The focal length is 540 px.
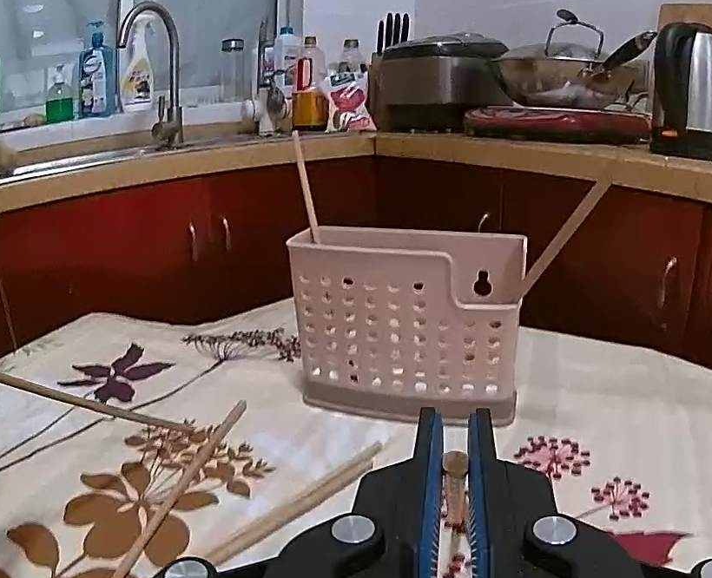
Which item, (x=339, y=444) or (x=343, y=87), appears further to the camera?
(x=343, y=87)

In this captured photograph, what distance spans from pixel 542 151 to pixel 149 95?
1136 mm

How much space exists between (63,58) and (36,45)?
0.11m

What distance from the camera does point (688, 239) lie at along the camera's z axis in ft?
1.92

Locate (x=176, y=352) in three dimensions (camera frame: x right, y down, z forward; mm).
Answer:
(-206, 71, 583)

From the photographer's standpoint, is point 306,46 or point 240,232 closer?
point 240,232

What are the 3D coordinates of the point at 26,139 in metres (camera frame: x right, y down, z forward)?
(-0.890, -0.383, 1.183)

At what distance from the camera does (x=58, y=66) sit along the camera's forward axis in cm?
123.0

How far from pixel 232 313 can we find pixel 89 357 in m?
0.46

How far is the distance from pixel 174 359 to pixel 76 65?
3.652ft

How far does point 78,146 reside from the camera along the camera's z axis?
1.27 m

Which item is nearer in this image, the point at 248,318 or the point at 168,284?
the point at 248,318

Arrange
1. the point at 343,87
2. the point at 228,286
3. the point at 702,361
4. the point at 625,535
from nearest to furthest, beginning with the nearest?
the point at 625,535, the point at 702,361, the point at 228,286, the point at 343,87

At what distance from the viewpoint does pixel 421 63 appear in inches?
44.90

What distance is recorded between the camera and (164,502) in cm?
34.7

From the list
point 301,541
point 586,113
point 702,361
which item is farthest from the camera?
point 586,113

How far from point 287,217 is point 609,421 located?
78.6 centimetres

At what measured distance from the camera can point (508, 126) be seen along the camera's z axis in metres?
0.94

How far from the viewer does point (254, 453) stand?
0.41 m

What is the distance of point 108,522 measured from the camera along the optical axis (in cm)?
32.7

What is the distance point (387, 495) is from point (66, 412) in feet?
1.59

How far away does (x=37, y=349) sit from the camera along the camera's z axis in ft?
1.98

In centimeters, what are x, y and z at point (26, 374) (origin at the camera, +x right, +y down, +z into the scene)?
(-39.4, 9.6, 54.0)
